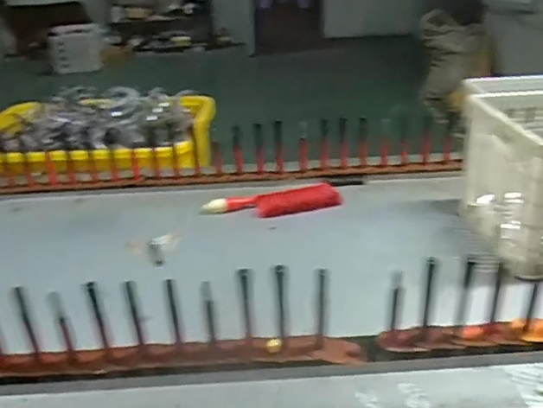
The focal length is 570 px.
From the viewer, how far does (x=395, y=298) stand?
0.816 metres

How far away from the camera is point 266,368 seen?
2.785ft

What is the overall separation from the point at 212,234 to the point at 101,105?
87.1 centimetres

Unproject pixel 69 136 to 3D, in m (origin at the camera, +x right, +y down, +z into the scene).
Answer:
(-0.637, -0.214, 1.803)

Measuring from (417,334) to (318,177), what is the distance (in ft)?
1.930

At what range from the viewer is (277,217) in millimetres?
1244

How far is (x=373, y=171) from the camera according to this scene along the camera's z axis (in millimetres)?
1400

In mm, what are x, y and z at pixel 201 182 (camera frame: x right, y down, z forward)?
(-167, -51, 1370)

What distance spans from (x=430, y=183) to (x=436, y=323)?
55.5 centimetres

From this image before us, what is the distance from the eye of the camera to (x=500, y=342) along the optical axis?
2.774 ft

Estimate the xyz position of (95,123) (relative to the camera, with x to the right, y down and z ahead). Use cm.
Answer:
(-56.7, -26.1, 184.2)

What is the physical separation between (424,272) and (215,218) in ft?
1.843

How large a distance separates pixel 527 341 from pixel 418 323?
0.164 meters

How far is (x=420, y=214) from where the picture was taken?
1.250 meters

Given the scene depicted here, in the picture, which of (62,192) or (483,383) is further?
(62,192)

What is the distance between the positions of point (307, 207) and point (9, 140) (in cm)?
81.7

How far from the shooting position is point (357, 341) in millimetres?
877

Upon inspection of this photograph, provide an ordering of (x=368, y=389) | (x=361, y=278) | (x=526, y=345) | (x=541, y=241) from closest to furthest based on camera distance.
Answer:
1. (x=368, y=389)
2. (x=526, y=345)
3. (x=541, y=241)
4. (x=361, y=278)

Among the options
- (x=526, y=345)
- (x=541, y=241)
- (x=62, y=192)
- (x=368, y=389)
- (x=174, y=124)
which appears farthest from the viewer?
(x=174, y=124)

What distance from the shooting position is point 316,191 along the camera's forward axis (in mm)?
1307

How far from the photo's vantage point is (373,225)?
4.003ft

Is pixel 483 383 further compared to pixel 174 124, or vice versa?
pixel 174 124

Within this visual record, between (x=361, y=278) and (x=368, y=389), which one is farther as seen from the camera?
(x=361, y=278)
